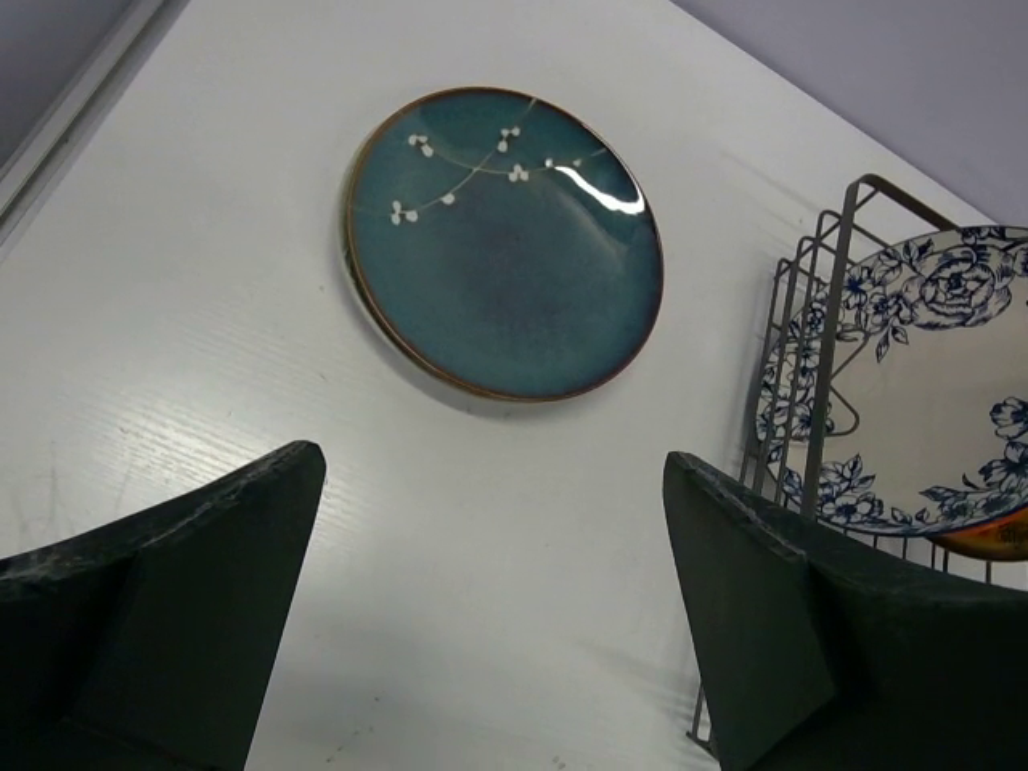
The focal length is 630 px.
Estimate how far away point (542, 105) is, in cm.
43.0
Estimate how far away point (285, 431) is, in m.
0.357
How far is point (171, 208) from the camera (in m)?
0.361
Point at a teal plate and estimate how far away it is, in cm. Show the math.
Location: (501, 240)
Edges: (383, 126), (624, 367)
Size in the image = √((624 - 383)² + (367 - 126)²) = 341 px
Real size ≈ 21.5 cm
Distance = focal length · real size / size in the image = 630 · 21.5 / 341 = 39.7 cm
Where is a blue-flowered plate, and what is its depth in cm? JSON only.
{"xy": [934, 322], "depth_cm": 40.4}
